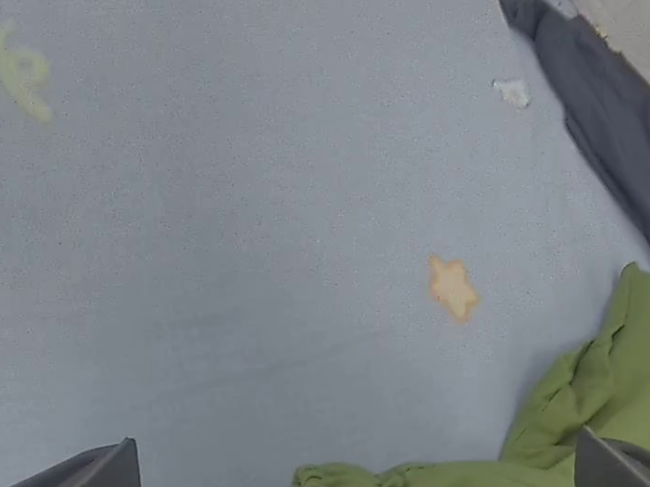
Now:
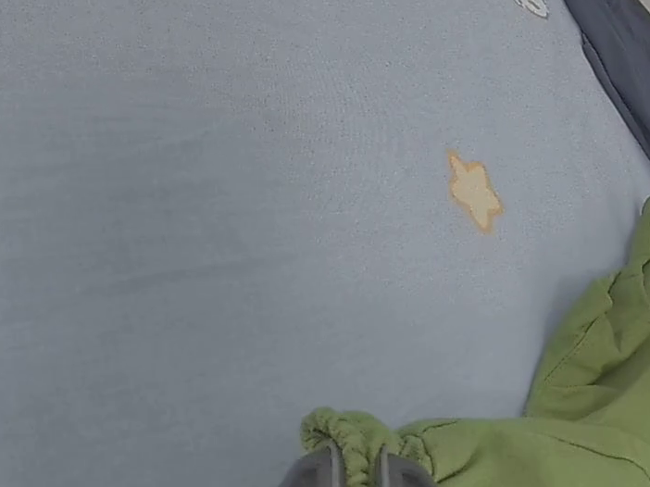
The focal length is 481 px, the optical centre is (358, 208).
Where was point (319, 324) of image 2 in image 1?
[324, 410]
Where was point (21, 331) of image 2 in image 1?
[114, 427]
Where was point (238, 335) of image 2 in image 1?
[264, 422]
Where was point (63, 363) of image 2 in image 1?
[144, 447]
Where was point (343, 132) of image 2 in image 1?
[340, 254]
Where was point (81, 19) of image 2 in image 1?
[134, 185]
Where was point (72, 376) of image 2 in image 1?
[150, 456]
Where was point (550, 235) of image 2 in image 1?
[524, 316]
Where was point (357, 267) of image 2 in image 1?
[353, 363]
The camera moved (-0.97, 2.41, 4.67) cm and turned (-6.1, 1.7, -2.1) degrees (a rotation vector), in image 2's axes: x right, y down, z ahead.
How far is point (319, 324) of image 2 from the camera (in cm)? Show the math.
Same point in image 1: (324, 410)
Lens distortion: too large to triangulate
Estimated depth: about 13.5 cm
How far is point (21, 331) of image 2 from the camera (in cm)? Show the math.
Same point in image 1: (114, 427)
Lens distortion: too large to triangulate
Estimated depth: about 8.7 cm
